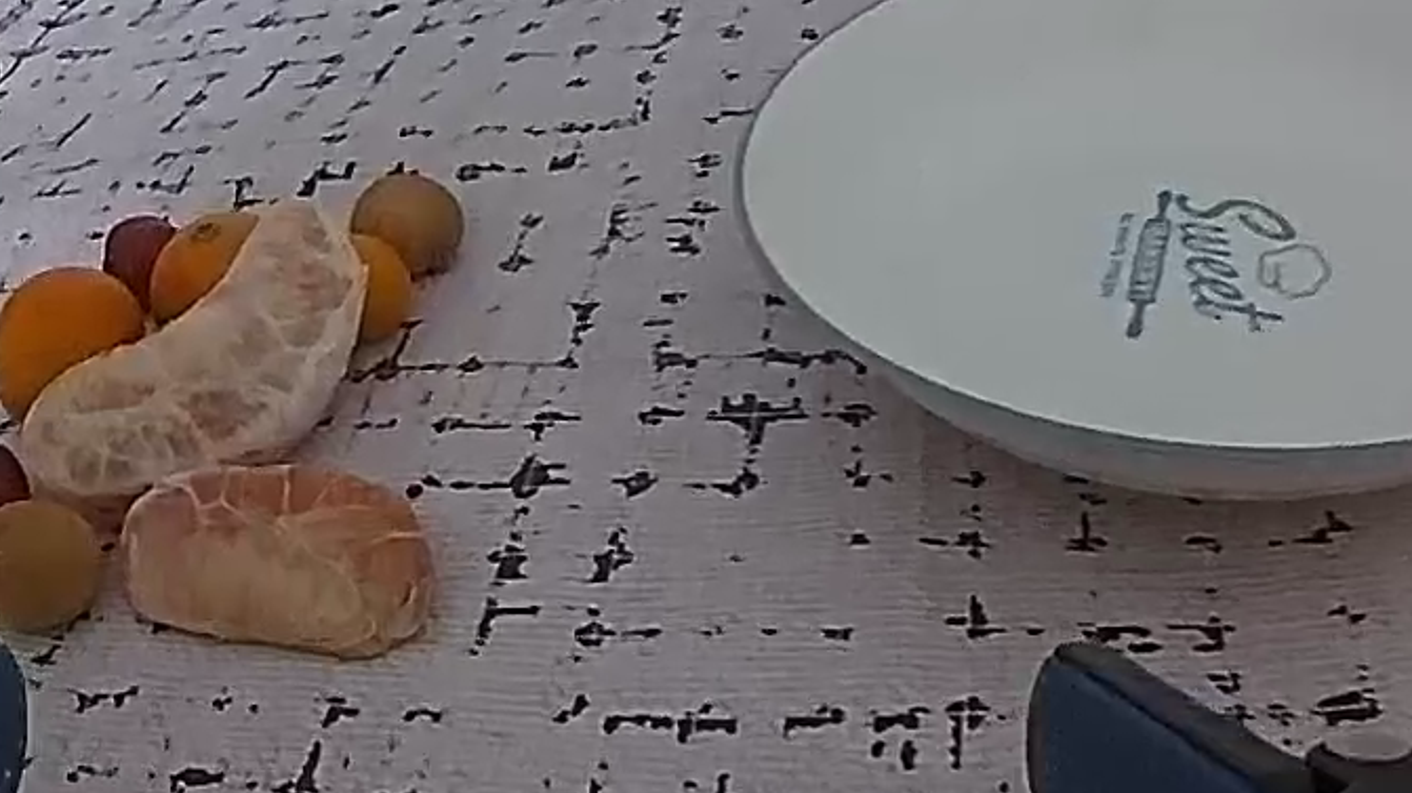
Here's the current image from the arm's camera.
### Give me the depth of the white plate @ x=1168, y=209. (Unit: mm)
331

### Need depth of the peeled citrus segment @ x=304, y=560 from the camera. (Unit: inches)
11.2

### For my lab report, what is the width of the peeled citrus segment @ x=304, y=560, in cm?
3.4

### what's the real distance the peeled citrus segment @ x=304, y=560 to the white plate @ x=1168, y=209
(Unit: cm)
20.2

